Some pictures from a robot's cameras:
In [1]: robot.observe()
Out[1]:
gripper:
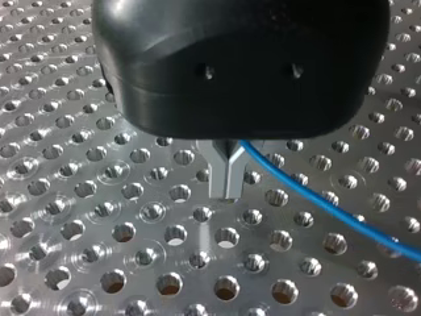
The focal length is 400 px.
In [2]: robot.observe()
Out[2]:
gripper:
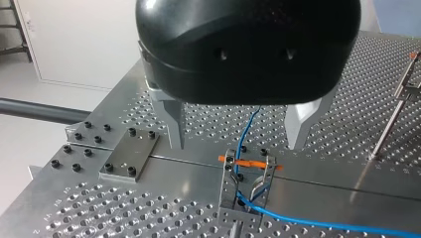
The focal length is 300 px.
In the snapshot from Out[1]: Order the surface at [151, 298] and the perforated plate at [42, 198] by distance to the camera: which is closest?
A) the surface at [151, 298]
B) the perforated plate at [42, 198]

A) the surface at [151, 298]

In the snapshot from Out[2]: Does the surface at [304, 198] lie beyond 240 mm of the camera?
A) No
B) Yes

B) Yes

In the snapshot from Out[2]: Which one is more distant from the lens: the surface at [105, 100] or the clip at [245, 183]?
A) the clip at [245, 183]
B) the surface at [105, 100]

B) the surface at [105, 100]

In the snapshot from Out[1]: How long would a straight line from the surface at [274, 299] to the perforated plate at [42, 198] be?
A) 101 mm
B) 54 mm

A) 101 mm

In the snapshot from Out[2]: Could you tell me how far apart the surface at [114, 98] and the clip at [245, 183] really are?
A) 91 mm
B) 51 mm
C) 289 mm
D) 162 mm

C) 289 mm

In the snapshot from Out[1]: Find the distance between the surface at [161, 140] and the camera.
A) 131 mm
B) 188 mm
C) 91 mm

B) 188 mm

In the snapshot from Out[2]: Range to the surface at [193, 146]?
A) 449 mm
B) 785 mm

A) 449 mm

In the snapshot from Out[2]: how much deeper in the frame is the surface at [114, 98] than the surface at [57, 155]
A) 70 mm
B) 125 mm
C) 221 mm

B) 125 mm

